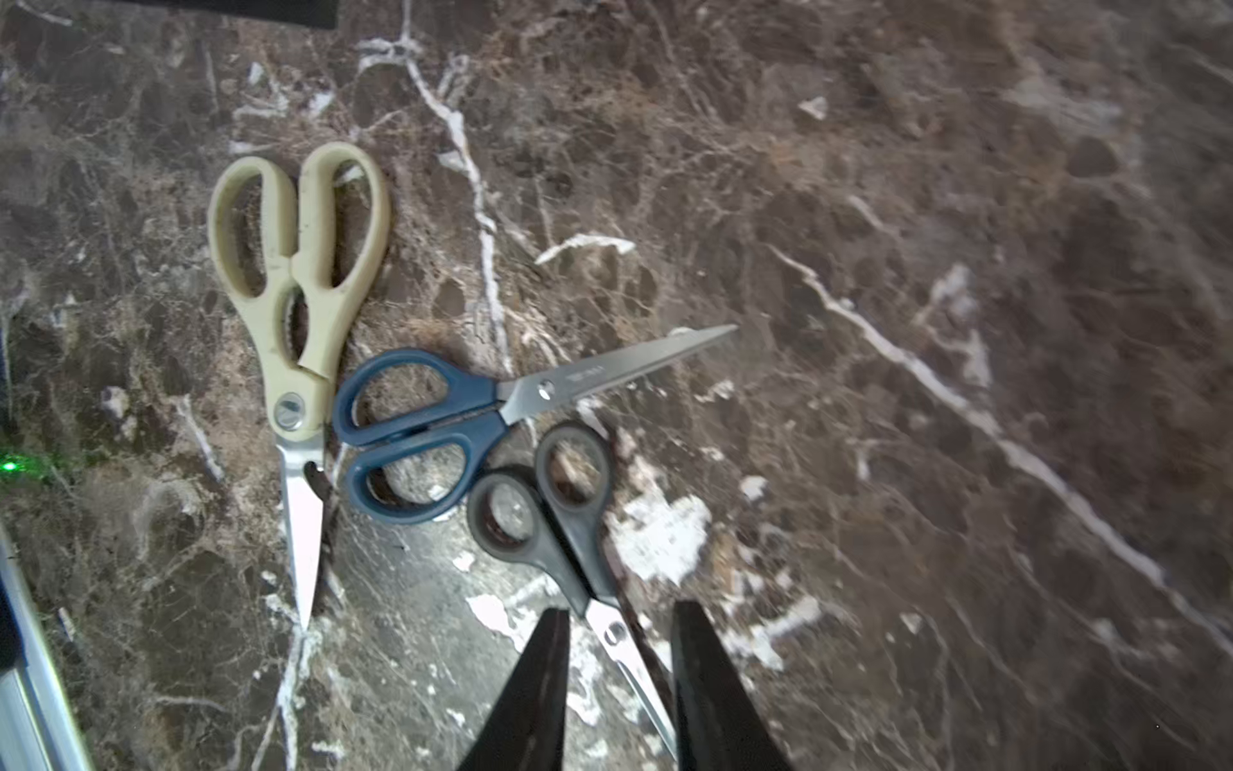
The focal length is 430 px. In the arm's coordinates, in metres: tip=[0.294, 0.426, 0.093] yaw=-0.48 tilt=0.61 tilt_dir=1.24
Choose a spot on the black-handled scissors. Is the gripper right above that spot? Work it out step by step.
Black-handled scissors: pixel (559, 547)
Where the gripper would land: (645, 551)
Error right in the picture ≈ -0.034 m
Error up in the picture ≈ 0.003 m
Picture right, in the arm's axes = (cos(yaw), sin(yaw)) = (cos(-0.48), sin(-0.48)) = (0.887, -0.462)
Picture up, in the arm's axes = (-sin(yaw), cos(yaw)) = (0.462, 0.887)
Move = error right × picture right + error up × picture up = -0.034 × (0.887, -0.462) + 0.003 × (0.462, 0.887) = (-0.029, 0.018) m
Target = tip + move = (0.294, 0.426) + (-0.029, 0.018) = (0.265, 0.444) m
Distance to move = √((-0.029)² + 0.018²) = 0.034 m
Lined up (within 0.02 m)? 0.034 ≥ 0.02, so no
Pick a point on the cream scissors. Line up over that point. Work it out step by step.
Cream scissors: pixel (297, 261)
Where the gripper would land: (645, 551)
Error right in the picture ≈ -0.152 m
Error up in the picture ≈ 0.114 m
Picture right, in the arm's axes = (cos(yaw), sin(yaw)) = (cos(-0.48), sin(-0.48)) = (0.887, -0.462)
Picture up, in the arm's axes = (-sin(yaw), cos(yaw)) = (0.462, 0.887)
Move = error right × picture right + error up × picture up = -0.152 × (0.887, -0.462) + 0.114 × (0.462, 0.887) = (-0.082, 0.171) m
Target = tip + move = (0.294, 0.426) + (-0.082, 0.171) = (0.212, 0.597) m
Distance to move = √((-0.082)² + 0.171²) = 0.190 m
Lined up before the move (within 0.02 m)? 0.190 ≥ 0.02, so no
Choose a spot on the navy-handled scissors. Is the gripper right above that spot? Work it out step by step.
Navy-handled scissors: pixel (469, 421)
Where the gripper would land: (645, 551)
Error right in the picture ≈ -0.071 m
Error up in the picture ≈ 0.048 m
Picture right, in the arm's axes = (cos(yaw), sin(yaw)) = (cos(-0.48), sin(-0.48)) = (0.887, -0.462)
Picture up, in the arm's axes = (-sin(yaw), cos(yaw)) = (0.462, 0.887)
Move = error right × picture right + error up × picture up = -0.071 × (0.887, -0.462) + 0.048 × (0.462, 0.887) = (-0.041, 0.075) m
Target = tip + move = (0.294, 0.426) + (-0.041, 0.075) = (0.253, 0.501) m
Distance to move = √((-0.041)² + 0.075²) = 0.085 m
Lined up (within 0.02 m)? 0.085 ≥ 0.02, so no
